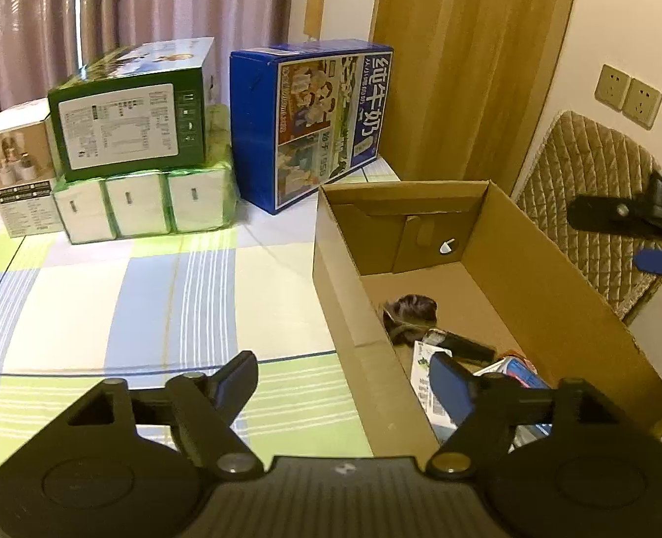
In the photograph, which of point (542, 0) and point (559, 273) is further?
point (542, 0)

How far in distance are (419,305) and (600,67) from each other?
0.733 m

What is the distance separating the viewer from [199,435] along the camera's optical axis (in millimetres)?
69

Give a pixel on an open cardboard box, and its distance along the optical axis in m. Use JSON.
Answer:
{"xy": [552, 291], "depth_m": 0.327}

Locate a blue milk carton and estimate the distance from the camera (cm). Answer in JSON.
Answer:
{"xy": [315, 124], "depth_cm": 49.5}

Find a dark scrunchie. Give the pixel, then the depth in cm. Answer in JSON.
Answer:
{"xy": [411, 308], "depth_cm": 36.6}

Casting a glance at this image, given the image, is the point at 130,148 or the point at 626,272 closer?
the point at 130,148

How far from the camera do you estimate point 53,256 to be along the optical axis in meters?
0.411

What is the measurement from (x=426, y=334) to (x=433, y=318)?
0.95 inches

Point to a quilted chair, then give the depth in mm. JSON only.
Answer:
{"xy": [597, 188], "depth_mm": 607}

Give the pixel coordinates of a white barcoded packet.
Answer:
(426,379)

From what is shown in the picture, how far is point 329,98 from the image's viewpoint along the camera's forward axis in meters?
0.485

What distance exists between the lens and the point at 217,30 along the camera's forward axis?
111.8 cm

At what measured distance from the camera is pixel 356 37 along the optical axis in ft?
2.043

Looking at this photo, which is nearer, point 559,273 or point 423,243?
point 559,273

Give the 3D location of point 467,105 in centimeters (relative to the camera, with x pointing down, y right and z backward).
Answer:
(-36.1, 29.8, -71.5)

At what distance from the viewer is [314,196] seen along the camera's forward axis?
569 millimetres

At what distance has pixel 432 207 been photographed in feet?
1.298

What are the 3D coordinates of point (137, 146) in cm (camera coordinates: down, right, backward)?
(-14.6, -23.3, -38.3)

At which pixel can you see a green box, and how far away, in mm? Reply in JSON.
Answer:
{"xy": [134, 119], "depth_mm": 358}

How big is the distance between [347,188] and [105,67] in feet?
1.185

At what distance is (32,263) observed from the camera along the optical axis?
1.298 ft

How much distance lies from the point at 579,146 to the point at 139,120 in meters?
0.814
